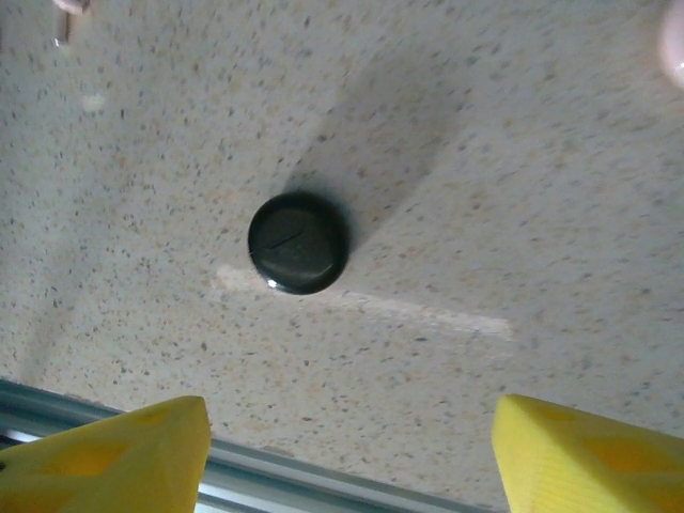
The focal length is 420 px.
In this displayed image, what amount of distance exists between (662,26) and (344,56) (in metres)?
0.121

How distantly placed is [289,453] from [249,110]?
198mm

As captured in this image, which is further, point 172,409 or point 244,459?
point 244,459

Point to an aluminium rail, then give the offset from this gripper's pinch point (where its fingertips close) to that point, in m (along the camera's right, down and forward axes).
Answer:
(279,480), offset (-0.043, 0.106, 0.174)

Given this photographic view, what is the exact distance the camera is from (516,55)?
0.167 m

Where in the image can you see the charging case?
[677,44]

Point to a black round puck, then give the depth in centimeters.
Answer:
(297, 242), 18.9 centimeters

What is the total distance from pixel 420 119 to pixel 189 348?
18.0 centimetres

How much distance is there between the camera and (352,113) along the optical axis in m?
0.187

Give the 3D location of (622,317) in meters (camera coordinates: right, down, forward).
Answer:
(0.128, 0.026, 0.190)

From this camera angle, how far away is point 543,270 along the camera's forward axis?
19.1cm

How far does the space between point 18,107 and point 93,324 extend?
12.7cm

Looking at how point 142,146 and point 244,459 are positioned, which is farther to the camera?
point 244,459

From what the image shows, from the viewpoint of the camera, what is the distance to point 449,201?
190 millimetres

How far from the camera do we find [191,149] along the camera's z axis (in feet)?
0.680

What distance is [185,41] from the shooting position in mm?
192

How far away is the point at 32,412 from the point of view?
0.293m

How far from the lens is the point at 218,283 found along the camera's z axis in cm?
22.8

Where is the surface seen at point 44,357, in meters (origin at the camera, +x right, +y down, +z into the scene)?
(-0.197, 0.064, 0.272)

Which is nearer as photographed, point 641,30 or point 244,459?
point 641,30
